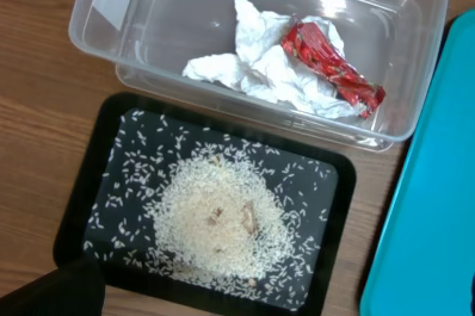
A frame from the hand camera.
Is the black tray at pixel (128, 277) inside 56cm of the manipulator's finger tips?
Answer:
Yep
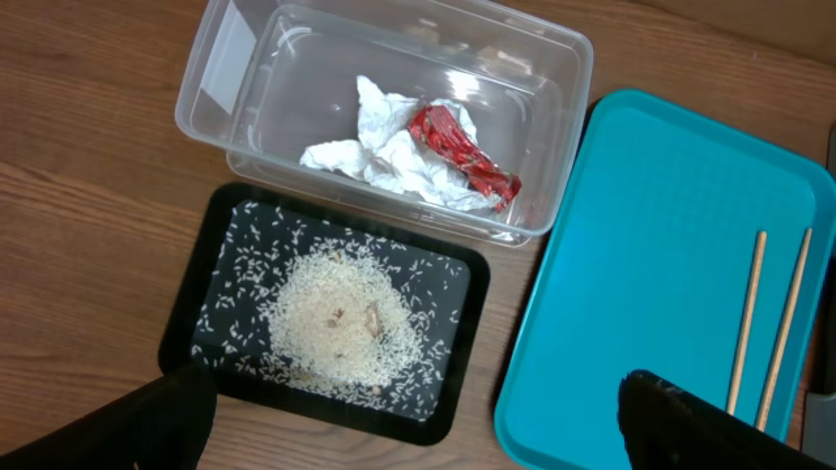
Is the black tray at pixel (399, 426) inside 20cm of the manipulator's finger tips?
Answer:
Nope
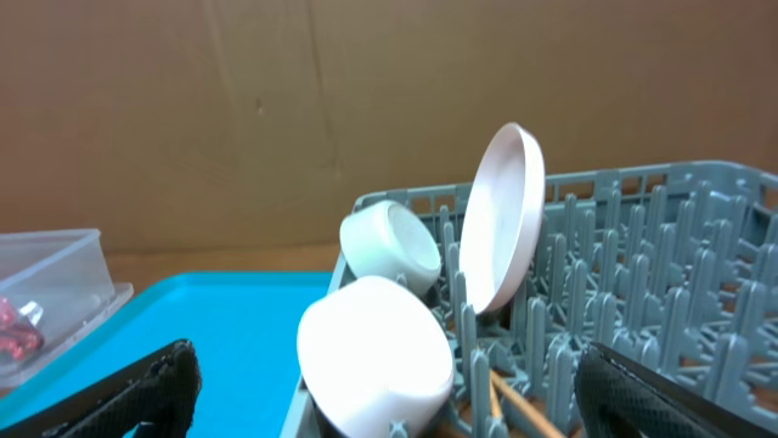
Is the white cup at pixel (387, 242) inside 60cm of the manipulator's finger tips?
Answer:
Yep
